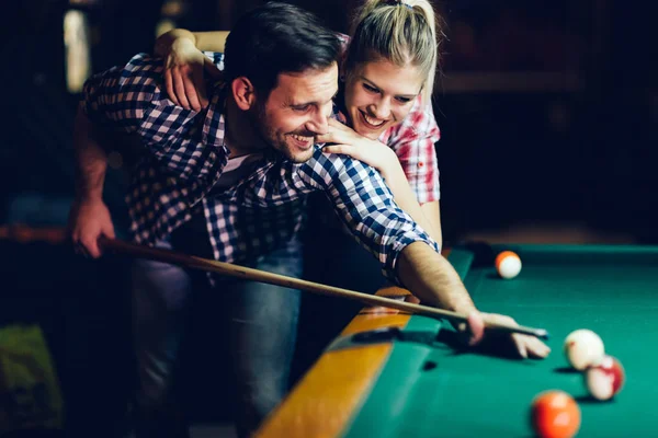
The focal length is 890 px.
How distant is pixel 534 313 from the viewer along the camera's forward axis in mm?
2049

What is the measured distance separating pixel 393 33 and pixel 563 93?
553 cm

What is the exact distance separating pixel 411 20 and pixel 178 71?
0.63m

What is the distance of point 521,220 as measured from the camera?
262 inches

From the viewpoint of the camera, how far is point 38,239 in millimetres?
3367

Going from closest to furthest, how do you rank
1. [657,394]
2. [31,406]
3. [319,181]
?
[657,394] → [319,181] → [31,406]

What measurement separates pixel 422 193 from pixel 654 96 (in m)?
5.15

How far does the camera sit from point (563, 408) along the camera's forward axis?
4.26ft

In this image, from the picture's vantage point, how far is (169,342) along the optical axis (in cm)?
251

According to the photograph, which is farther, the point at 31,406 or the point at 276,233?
the point at 31,406

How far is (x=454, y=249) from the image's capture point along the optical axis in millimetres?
2723

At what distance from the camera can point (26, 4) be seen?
4500 millimetres

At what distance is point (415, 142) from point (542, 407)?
1.40m

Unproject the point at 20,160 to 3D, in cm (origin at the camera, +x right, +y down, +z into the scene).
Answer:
(-167, -32, 481)

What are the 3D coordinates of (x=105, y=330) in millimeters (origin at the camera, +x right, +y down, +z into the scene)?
(-821, 409, 3275)

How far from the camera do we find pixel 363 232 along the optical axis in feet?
6.93

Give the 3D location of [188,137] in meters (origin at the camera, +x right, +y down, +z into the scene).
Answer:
(-0.37, -0.21, 2.31)

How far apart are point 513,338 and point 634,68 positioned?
617 cm

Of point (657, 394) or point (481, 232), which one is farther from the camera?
point (481, 232)

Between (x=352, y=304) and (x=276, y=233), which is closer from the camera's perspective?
(x=276, y=233)

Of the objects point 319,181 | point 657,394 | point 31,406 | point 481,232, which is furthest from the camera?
point 481,232

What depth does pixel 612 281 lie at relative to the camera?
2398mm

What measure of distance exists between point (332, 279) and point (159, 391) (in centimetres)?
69
